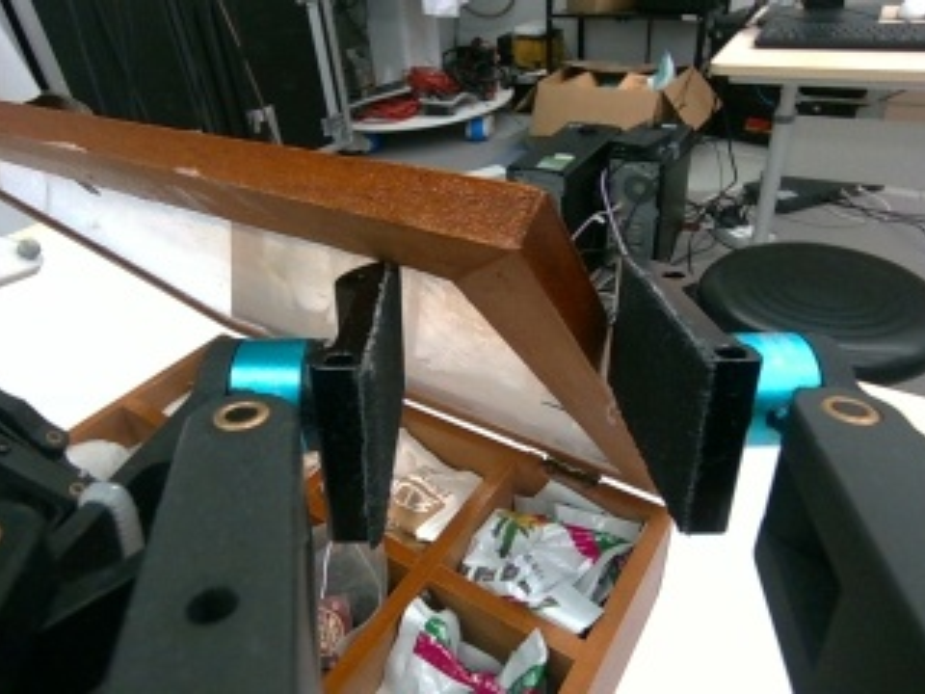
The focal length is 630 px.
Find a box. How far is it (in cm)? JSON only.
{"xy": [596, 93], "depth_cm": 230.8}
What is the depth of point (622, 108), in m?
2.243
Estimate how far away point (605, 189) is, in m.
1.644
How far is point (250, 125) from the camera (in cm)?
212.6
